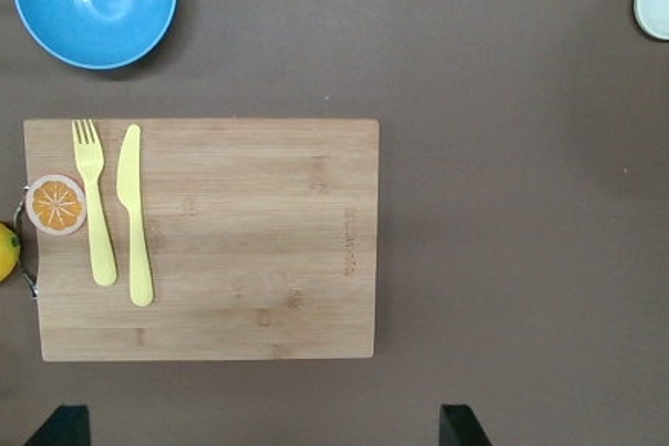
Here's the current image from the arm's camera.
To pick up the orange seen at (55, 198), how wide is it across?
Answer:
5.5 centimeters
